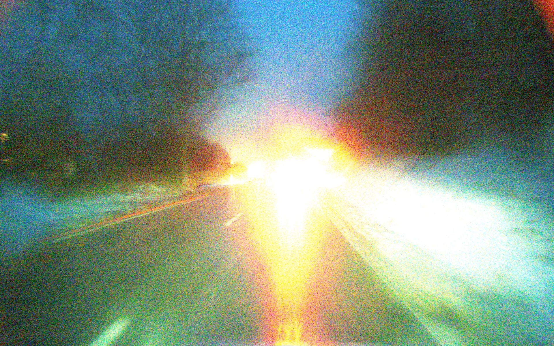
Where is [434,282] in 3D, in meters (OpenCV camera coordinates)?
(2.01, 1.41, 6.14)

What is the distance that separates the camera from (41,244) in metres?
9.03

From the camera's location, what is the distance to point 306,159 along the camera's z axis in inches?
2916

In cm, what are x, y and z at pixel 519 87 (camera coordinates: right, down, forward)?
(693, -230, 1358)

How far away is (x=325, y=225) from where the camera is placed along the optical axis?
41.9ft

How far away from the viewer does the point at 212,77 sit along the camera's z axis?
26.6 meters

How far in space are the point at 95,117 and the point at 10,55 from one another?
5.92 metres

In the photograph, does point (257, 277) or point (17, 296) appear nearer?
point (17, 296)

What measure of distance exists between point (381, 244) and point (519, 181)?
11.9 ft

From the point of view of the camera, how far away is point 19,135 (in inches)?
667

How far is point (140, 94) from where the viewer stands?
26.5 m

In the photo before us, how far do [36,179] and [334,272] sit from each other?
12.8m

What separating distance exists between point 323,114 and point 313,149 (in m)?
31.0

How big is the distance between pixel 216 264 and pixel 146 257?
1.47 metres

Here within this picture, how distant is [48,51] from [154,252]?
10.5 m

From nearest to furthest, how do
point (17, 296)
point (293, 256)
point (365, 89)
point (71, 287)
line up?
1. point (17, 296)
2. point (71, 287)
3. point (293, 256)
4. point (365, 89)

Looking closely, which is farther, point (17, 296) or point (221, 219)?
point (221, 219)

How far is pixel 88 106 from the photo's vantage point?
69.6 ft

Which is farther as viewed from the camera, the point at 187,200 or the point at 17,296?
the point at 187,200

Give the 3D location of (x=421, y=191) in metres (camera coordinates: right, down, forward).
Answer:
(4.76, 0.71, 15.88)

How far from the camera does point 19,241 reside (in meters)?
8.89

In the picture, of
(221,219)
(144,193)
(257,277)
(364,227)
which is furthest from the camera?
(144,193)

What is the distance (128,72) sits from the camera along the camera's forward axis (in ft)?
84.7
